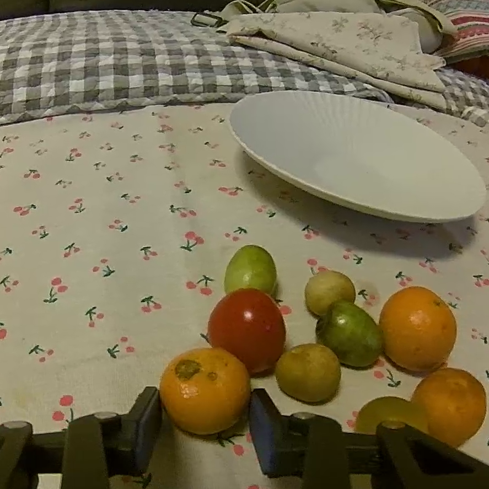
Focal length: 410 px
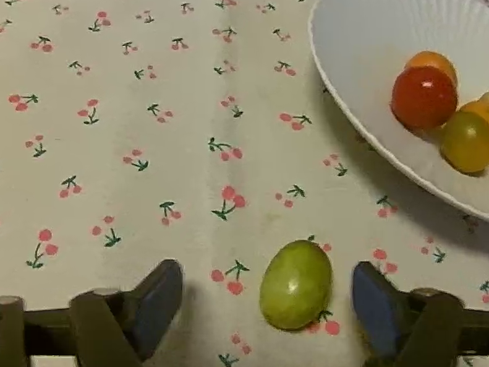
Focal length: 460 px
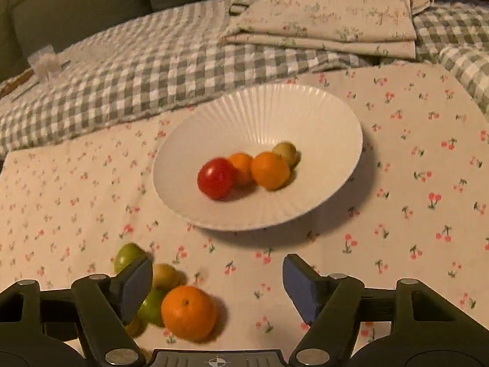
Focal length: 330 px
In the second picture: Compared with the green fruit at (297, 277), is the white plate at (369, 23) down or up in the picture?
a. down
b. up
b. up
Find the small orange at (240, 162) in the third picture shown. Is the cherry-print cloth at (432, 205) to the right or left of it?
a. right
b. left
a. right
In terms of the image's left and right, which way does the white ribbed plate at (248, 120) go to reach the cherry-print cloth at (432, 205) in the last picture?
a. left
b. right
b. right
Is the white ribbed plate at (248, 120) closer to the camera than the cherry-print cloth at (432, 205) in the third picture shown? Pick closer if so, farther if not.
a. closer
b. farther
b. farther
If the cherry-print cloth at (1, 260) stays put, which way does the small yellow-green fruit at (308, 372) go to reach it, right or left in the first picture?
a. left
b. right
a. left
